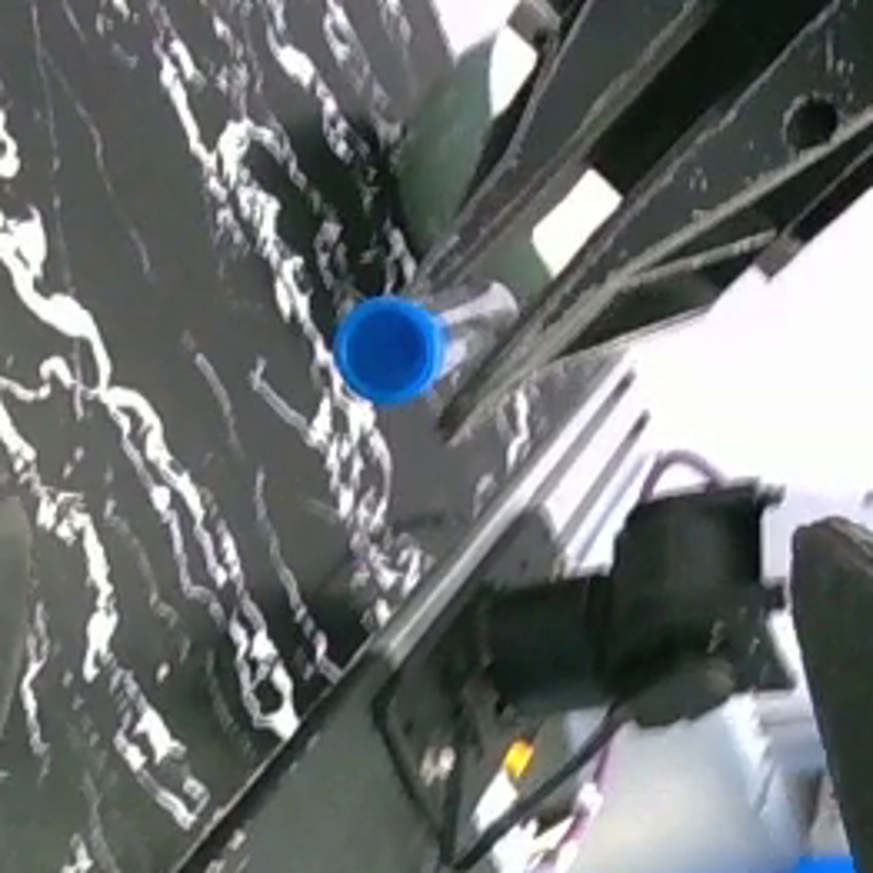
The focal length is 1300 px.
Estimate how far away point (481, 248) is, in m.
0.222
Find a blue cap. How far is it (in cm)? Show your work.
Position in the image: (394, 344)
Endpoints: (334, 351), (444, 351)
Size in the image = 444 − 334 = 110 px
Physical size ≈ 1.4 cm
Distance from the camera = focal length × physical size ÷ size in the image = 1300 × 1.4 ÷ 110 = 16.5 cm
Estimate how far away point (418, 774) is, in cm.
52.7
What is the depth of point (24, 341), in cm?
41.6
